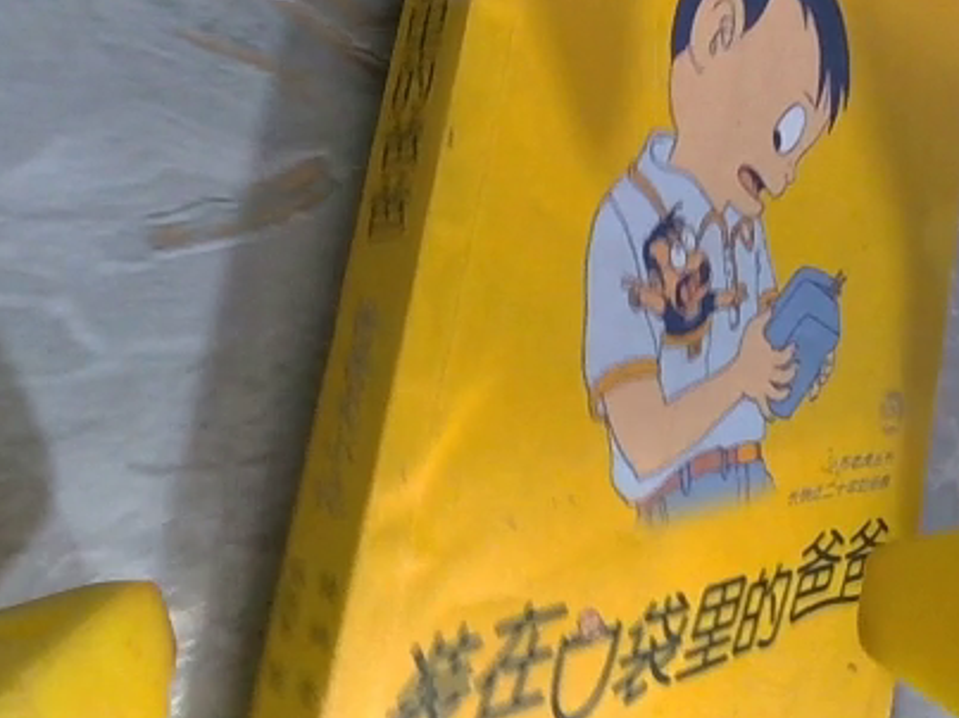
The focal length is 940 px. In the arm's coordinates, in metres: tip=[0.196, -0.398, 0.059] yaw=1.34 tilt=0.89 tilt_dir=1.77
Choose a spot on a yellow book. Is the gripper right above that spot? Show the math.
Yellow book: at (619, 443)
Going straight down, the gripper lands at: (401, 558)
Gap right in the image ≈ 0.040 m
Gap up in the image ≈ 0.005 m
Image right, in the arm's axes = (cos(yaw), sin(yaw)) = (cos(1.34), sin(1.34)) = (0.229, 0.973)
Image up, in the arm's axes = (-sin(yaw), cos(yaw)) = (-0.973, 0.229)
Move = gap right · image right + gap up · image up = 0.040 · (0.229, 0.973) + 0.005 · (-0.973, 0.229) = (0.004, 0.040) m
New position = tip + move = (0.196, -0.398) + (0.004, 0.040) = (0.200, -0.358) m
Distance to move = √(0.004² + 0.040²) = 0.040 m
Lined up (within 0.02 m)? 0.040 ≥ 0.02, so no
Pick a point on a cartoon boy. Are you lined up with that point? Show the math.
Cartoon boy: at (688, 379)
Going straight down, the gripper lands at: (401, 558)
Gap right in the image ≈ 0.056 m
Gap up in the image ≈ 0.012 m
Image right, in the arm's axes = (cos(yaw), sin(yaw)) = (cos(1.34), sin(1.34)) = (0.229, 0.973)
Image up, in the arm's axes = (-sin(yaw), cos(yaw)) = (-0.973, 0.229)
Move = gap right · image right + gap up · image up = 0.056 · (0.229, 0.973) + 0.012 · (-0.973, 0.229) = (0.001, 0.057) m
New position = tip + move = (0.196, -0.398) + (0.001, 0.057) = (0.197, -0.341) m
Distance to move = √(0.001² + 0.057²) = 0.057 m
Lined up (within 0.02 m)? 0.057 ≥ 0.02, so no
